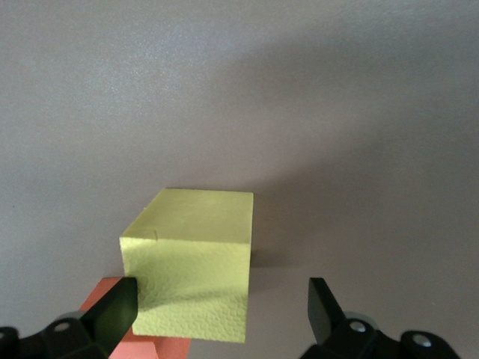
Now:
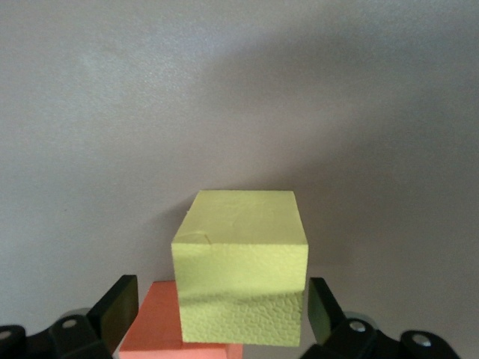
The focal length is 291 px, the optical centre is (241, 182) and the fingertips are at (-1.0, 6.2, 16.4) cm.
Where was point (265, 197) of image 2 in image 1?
[224, 198]
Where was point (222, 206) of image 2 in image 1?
[180, 204]
